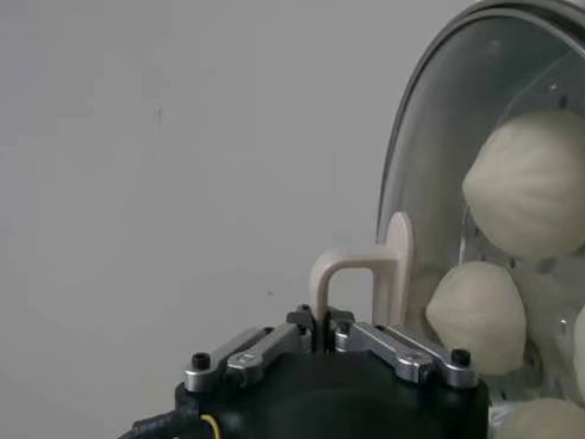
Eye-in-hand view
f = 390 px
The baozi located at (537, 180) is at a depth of 18.1 cm.
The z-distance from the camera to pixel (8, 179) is 50.5 cm.
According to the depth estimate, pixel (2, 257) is 51.2 cm from the camera.
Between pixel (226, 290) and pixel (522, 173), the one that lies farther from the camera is pixel (226, 290).
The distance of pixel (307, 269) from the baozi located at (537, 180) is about 35.4 cm.
